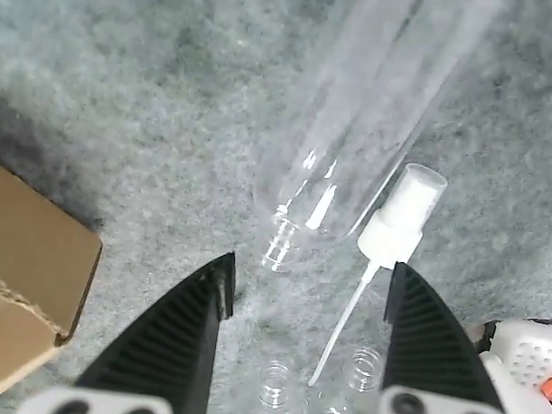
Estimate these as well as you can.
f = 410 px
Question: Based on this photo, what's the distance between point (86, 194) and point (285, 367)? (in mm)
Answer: 146

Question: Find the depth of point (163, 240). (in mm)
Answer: 181

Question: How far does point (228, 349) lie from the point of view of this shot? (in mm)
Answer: 224

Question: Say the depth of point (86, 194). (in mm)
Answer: 165

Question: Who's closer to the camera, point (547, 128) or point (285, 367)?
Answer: point (547, 128)

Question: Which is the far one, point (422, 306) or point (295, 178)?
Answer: point (295, 178)

